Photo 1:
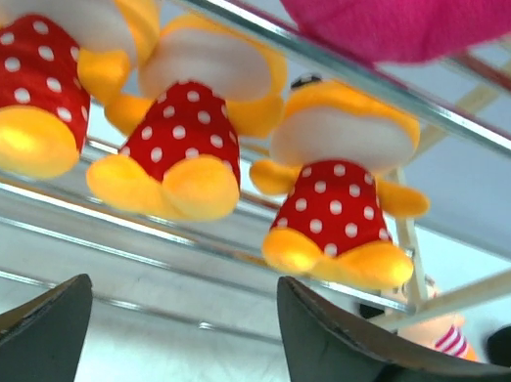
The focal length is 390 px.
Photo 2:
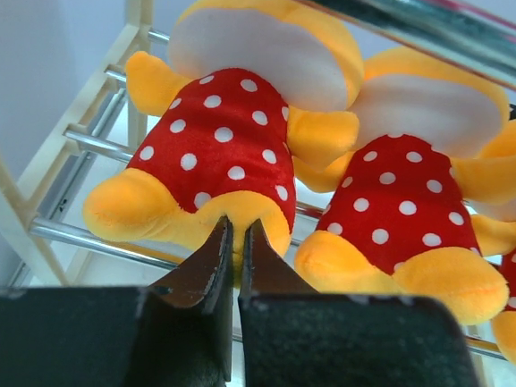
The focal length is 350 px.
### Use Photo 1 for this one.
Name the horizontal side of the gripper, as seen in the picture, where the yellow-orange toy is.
right

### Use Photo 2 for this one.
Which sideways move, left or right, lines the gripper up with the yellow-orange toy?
right

